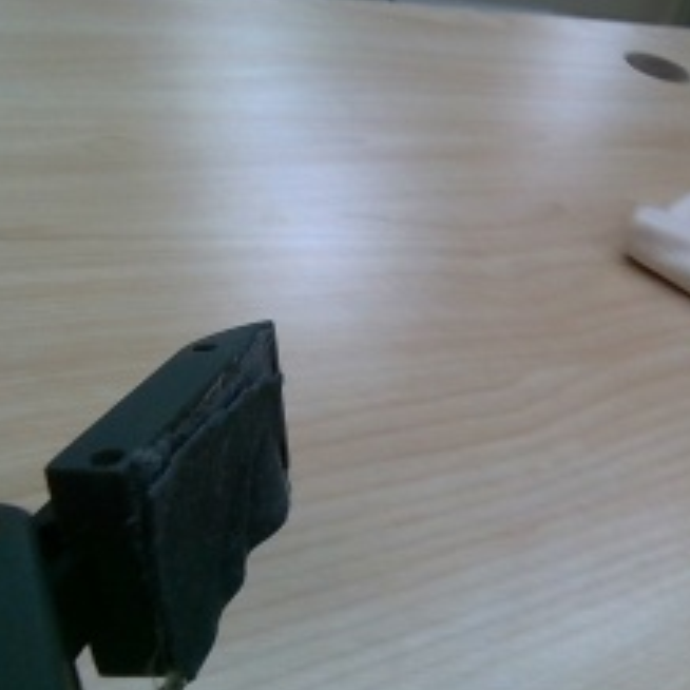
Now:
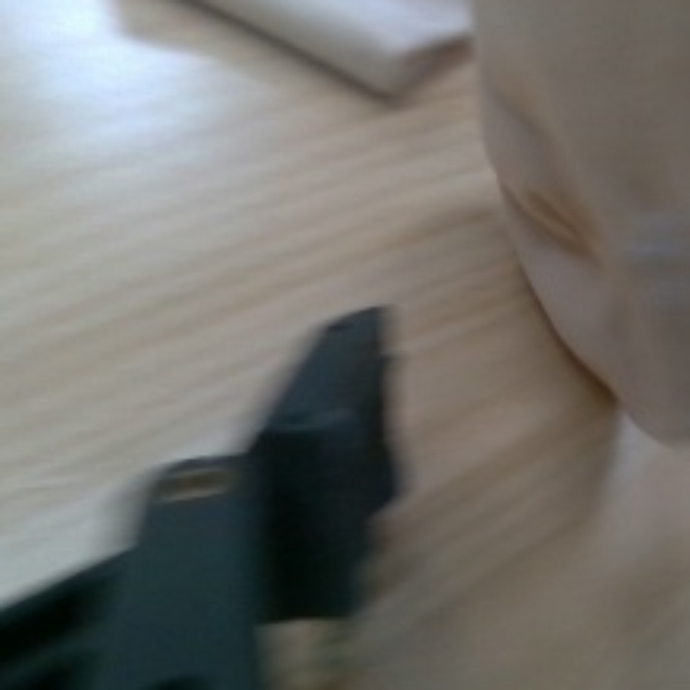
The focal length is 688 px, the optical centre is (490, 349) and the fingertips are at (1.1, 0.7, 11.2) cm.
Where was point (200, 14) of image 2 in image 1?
[670, 290]
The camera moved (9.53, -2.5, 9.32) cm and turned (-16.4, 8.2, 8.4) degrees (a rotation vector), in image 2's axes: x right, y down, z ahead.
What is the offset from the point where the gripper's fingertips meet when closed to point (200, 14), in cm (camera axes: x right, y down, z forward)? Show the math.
Match in image 1: (670, 290)
Lens distortion: small
Corrected for the turn = (670, 290) rotated by (16.4, -8.2, -8.4) degrees = (551, 65)
Parallax in x = 551 - 200 = 351 px
Pixels from centre = 551 - 490 = 61 px
Depth = (focal length * move right - pixels from centre * move ahead) / parallax = (688 * 9.53 - 61 * 9.32) / 351 = (6556.64 - 568.52) / 351 = 5988.12 / 351 = 17.1 cm
Right of the camera = (x - centre x) * depth / focal length = (200 - 490) * 17.1 / 688 = -7.2 cm
Down from the camera = (y - centre y) * depth / focal length = (14 - 349) * 17.1 / 688 = -8.3 cm
From the fingertips = (right, down, depth) - fingertips = (-7.2, -8.3, 17.1) - (1.1, 0.7, 11.2) = (-8.3, -9.0, 5.9) cm
If I closed now, would that point be between the fingertips? no
